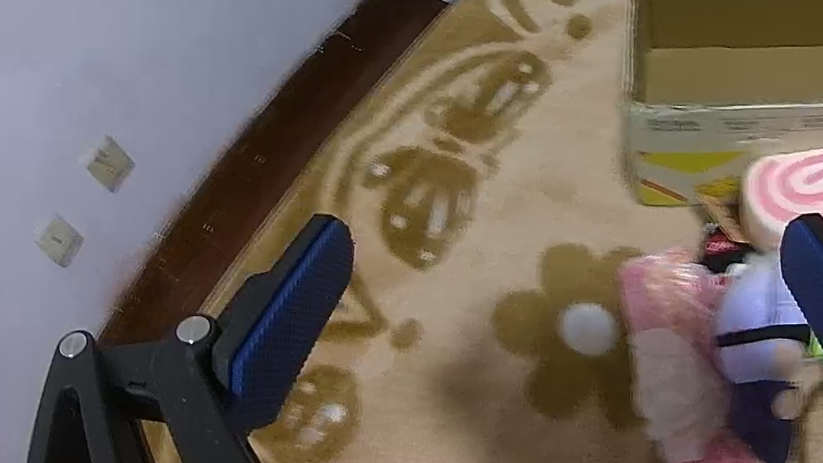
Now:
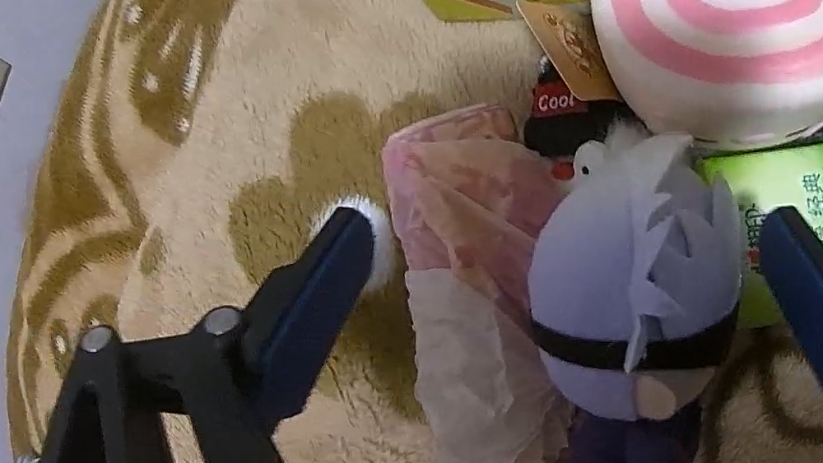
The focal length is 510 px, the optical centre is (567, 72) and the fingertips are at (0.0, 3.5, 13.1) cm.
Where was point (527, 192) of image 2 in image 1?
[708, 289]
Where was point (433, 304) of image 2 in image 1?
[654, 347]
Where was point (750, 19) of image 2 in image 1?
[817, 198]
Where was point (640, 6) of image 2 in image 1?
[768, 194]
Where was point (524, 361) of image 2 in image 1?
[704, 374]
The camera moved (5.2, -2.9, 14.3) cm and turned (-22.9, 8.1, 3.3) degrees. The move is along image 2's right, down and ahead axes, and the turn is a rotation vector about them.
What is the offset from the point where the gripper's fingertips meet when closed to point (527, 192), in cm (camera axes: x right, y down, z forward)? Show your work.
Same point in image 1: (708, 289)
Lens distortion: too large to triangulate
Depth by eye ≈ 14.3 cm
Right of the camera = (x − centre x) × depth / focal length = (527 − 567) × 14.3 / 510 = -1.1 cm
Down from the camera = (y − centre y) × depth / focal length = (192 − 72) × 14.3 / 510 = 3.4 cm
Offset = (right, down, depth) − fingertips = (-1.1, 3.4, 14.3) − (0.0, 3.5, 13.1) = (-1.1, -0.1, 1.2) cm
Between the fingers? maybe
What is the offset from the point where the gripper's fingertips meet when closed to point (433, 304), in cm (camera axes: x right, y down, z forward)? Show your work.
Same point in image 1: (654, 347)
Lens distortion: too large to triangulate
Depth by eye ≈ 13.2 cm
Right of the camera ≈ -3.8 cm
Down from the camera ≈ 6.7 cm
Offset = (right, down, depth) − fingertips = (-3.8, 6.7, 13.2) − (0.0, 3.5, 13.1) = (-3.8, 3.2, 0.1) cm
Between the fingers? no
